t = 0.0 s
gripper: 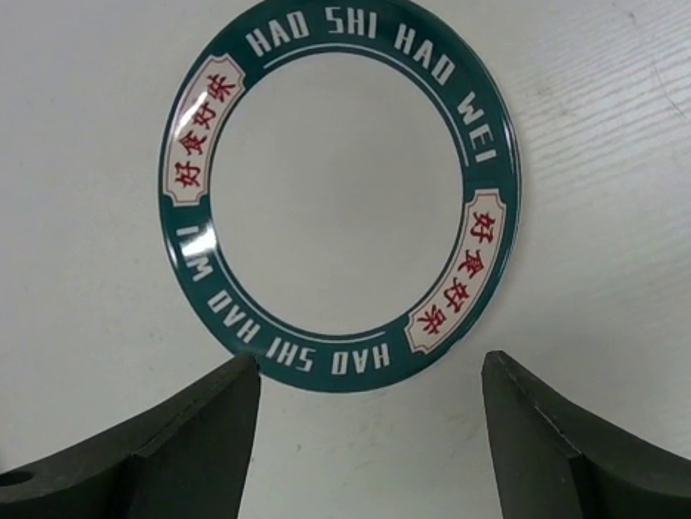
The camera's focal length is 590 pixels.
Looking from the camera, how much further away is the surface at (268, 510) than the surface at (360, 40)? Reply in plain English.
Looks like 0.062 m.
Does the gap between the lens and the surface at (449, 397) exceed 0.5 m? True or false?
False.
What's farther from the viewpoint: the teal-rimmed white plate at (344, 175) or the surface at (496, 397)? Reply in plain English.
That's the teal-rimmed white plate at (344, 175).
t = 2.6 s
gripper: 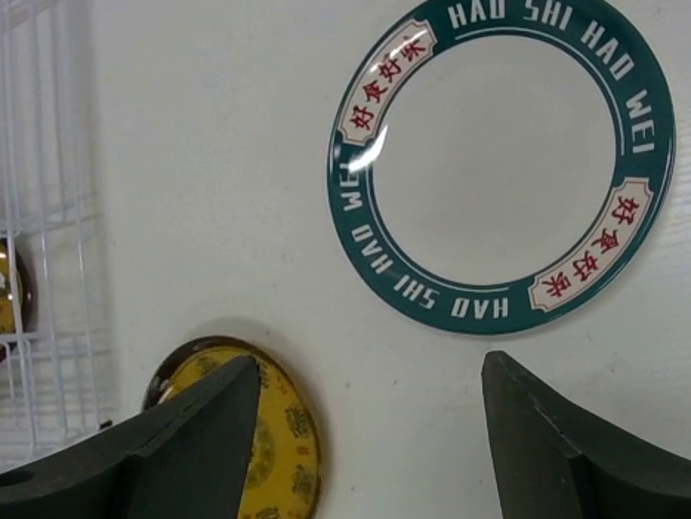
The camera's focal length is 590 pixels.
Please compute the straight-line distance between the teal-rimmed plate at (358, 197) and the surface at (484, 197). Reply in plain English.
It's about 0.073 m.
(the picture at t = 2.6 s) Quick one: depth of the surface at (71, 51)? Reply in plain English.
Approximately 0.505 m.
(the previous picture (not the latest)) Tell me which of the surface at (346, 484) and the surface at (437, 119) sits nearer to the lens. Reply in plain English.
The surface at (437, 119) is closest.
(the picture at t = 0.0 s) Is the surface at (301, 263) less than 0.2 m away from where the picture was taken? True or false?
False.
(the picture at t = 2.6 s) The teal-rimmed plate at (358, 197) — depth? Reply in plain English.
Its depth is about 0.337 m.
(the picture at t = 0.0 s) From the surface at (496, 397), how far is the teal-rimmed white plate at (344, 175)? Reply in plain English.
The distance is about 0.165 m.
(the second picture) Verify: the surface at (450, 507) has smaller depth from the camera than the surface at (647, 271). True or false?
False.
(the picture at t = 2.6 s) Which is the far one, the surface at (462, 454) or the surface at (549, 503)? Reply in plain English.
The surface at (462, 454) sits farther back.
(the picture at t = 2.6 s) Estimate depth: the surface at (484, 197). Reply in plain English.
0.305 m from the camera.
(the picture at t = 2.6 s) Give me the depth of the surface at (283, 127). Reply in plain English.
Depth: 0.387 m.
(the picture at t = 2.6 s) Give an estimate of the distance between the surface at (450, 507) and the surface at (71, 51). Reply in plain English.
0.461 m
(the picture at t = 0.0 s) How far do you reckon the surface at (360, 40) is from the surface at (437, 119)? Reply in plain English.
That's roughly 0.049 m.
